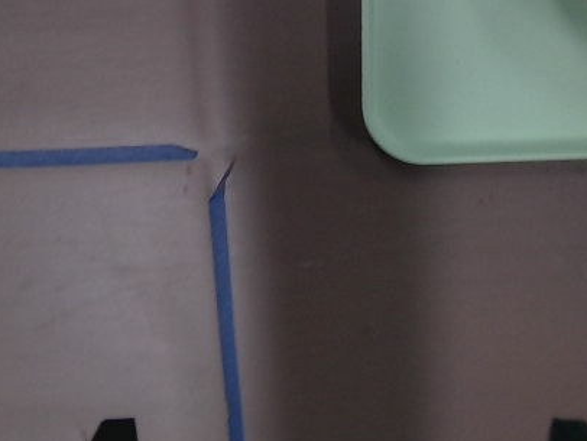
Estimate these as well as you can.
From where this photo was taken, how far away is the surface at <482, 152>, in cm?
39.1

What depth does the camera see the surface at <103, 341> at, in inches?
16.9

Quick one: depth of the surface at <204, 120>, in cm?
38.8

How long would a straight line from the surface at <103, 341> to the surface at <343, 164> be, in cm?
19.0

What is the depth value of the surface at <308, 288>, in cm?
42.2

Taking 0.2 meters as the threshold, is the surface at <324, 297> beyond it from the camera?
Yes

